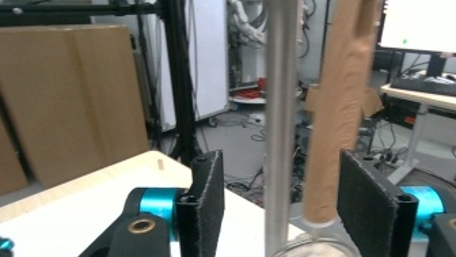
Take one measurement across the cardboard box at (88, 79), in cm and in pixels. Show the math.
Actual size ≈ 75.6 cm
Endpoints: (7, 110), (134, 62)
Size in pixels = √((134 - 7)² + (110 - 62)²) = 136 px
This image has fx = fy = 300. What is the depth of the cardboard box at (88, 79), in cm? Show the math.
Distance from the camera = focal length · actual size / size in pixels = 300 · 75.6 / 136 = 166.8 cm
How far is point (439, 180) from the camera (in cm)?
190.2
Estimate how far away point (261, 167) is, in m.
2.05
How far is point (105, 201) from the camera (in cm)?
63.4
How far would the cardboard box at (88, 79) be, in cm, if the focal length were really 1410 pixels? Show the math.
Distance from the camera = focal length · actual size / size in pixels = 1410 · 75.6 / 136 = 783.8 cm
